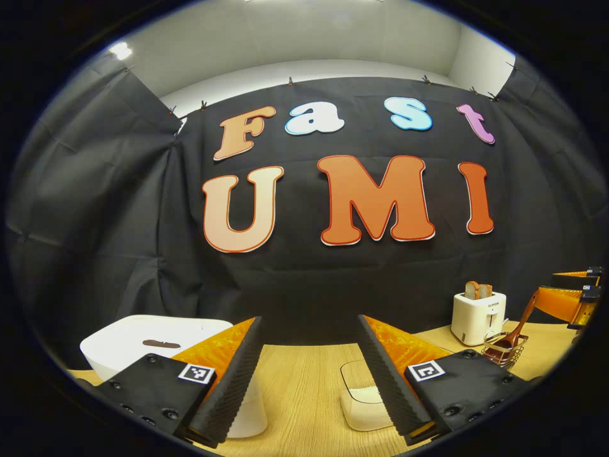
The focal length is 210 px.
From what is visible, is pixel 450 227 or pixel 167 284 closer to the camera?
pixel 450 227

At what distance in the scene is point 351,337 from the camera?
1.859 feet

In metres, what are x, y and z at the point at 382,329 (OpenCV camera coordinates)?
(0.054, 0.080, 0.118)

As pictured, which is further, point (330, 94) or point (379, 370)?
point (330, 94)

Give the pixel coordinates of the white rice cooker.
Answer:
[155, 346]

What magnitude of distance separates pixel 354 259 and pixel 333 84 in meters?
0.911

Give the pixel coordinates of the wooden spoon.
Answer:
(520,320)

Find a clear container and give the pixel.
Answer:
(361, 397)

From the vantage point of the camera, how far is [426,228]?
0.531 meters

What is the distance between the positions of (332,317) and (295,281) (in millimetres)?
180

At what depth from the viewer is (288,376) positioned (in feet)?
1.287

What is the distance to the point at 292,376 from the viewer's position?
393 millimetres

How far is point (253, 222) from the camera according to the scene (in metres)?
0.646

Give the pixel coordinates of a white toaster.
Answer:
(477, 317)

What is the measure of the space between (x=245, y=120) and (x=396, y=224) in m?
0.823

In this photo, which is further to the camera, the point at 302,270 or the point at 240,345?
the point at 302,270

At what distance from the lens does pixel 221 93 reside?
37.39 inches

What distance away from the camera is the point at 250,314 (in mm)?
614

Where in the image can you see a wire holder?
[512,352]

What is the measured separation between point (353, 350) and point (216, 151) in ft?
3.426

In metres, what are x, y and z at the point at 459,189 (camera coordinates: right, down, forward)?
(0.520, -0.153, 0.524)

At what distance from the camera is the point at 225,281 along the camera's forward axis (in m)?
0.655
